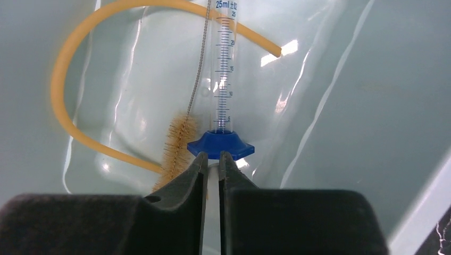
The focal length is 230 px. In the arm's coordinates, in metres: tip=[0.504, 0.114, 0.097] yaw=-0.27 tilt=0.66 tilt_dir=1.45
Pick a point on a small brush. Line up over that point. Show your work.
Small brush: pixel (182, 130)
Going straight down, the gripper lands at: (220, 142)
Error right in the image ≈ -0.039 m
Error up in the image ≈ 0.003 m
Image right, in the arm's axes = (cos(yaw), sin(yaw)) = (cos(-0.27), sin(-0.27)) = (0.964, -0.267)
Image up, in the arm's axes = (-sin(yaw), cos(yaw)) = (0.267, 0.964)
Move = error right · image right + error up · image up = -0.039 · (0.964, -0.267) + 0.003 · (0.267, 0.964) = (-0.037, 0.013) m
Goal = tip + move = (0.504, 0.114) + (-0.037, 0.013) = (0.467, 0.127) m
Length of the move = √((-0.037)² + 0.013²) = 0.039 m
Already lined up (within 0.02 m)? 0.039 ≥ 0.02, so no
